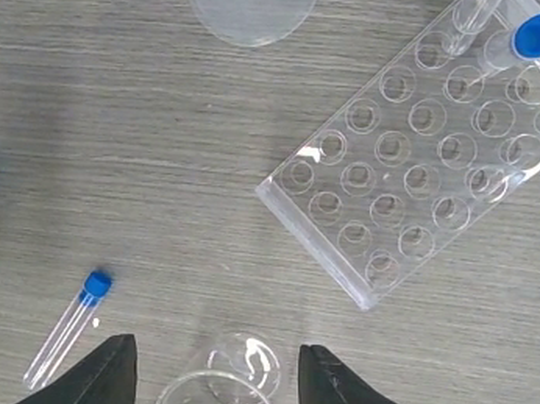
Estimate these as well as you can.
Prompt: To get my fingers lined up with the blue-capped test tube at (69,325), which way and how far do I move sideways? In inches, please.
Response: left 3.4

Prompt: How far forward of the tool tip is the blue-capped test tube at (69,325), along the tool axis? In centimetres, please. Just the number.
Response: 12.1

